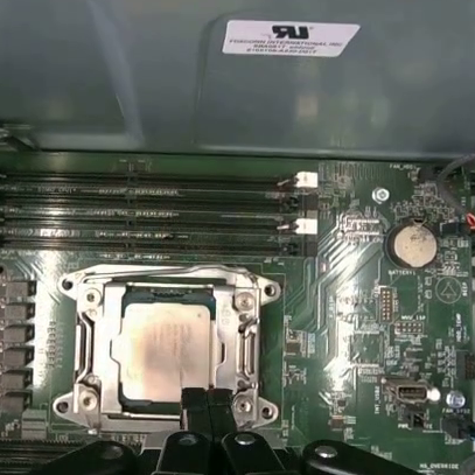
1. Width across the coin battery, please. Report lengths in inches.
0.9 inches
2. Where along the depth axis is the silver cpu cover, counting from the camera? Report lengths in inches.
8.2 inches
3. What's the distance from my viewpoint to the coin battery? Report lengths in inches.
8.3 inches
